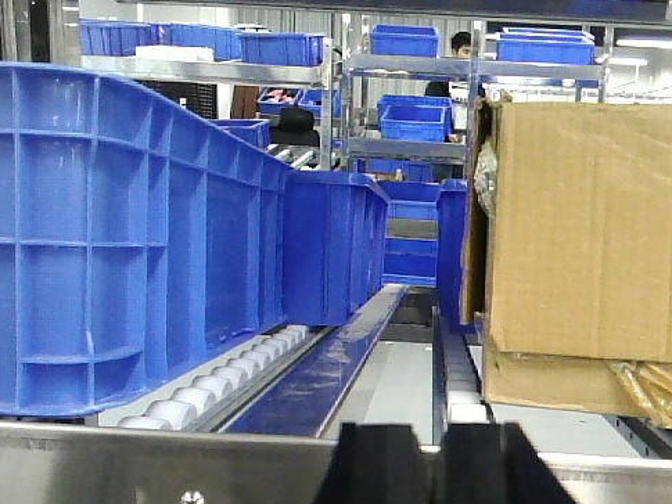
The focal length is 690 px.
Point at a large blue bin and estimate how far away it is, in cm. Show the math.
Pixel: (126, 247)
Edge pixels: (137, 85), (137, 395)
Size in pixels = 395 - 85 = 310 px
True size ≈ 15.6 cm
Depth = focal length × true size / size in pixels = 690 × 15.6 / 310 = 34.7 cm
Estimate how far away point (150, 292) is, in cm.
37.0
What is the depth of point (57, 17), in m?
0.95
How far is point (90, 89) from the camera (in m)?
0.31
